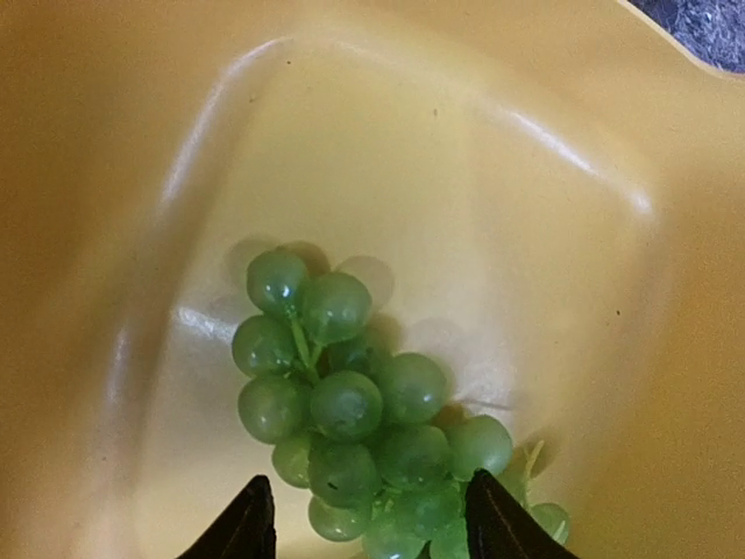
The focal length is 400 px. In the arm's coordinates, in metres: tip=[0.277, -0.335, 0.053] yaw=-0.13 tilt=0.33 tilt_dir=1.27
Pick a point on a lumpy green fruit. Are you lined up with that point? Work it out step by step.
Lumpy green fruit: pixel (345, 402)
Where the gripper would land: (372, 492)
Error right in the picture ≈ -0.005 m
Error up in the picture ≈ 0.027 m
Picture right, in the arm's axes = (cos(yaw), sin(yaw)) = (cos(-0.13), sin(-0.13)) = (0.992, -0.130)
Picture up, in the arm's axes = (-sin(yaw), cos(yaw)) = (0.130, 0.992)
Move = error right × picture right + error up × picture up = -0.005 × (0.992, -0.130) + 0.027 × (0.130, 0.992) = (-0.001, 0.027) m
Goal = tip + move = (0.277, -0.335) + (-0.001, 0.027) = (0.276, -0.308) m
Distance to move = √((-0.001)² + 0.027²) = 0.027 m
Lined up (within 0.02 m)? 0.027 ≥ 0.02, so no
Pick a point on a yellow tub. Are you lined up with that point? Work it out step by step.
Yellow tub: pixel (531, 162)
Where the gripper would land: (372, 492)
Error right in the picture ≈ 0.055 m
Error up in the picture ≈ 0.088 m
Picture right, in the arm's axes = (cos(yaw), sin(yaw)) = (cos(-0.13), sin(-0.13)) = (0.992, -0.130)
Picture up, in the arm's axes = (-sin(yaw), cos(yaw)) = (0.130, 0.992)
Move = error right × picture right + error up × picture up = 0.055 × (0.992, -0.130) + 0.088 × (0.130, 0.992) = (0.066, 0.080) m
Goal = tip + move = (0.277, -0.335) + (0.066, 0.080) = (0.343, -0.255) m
Distance to move = √(0.066² + 0.080²) = 0.104 m
Lined up (within 0.02 m)? 0.104 ≥ 0.02, so no
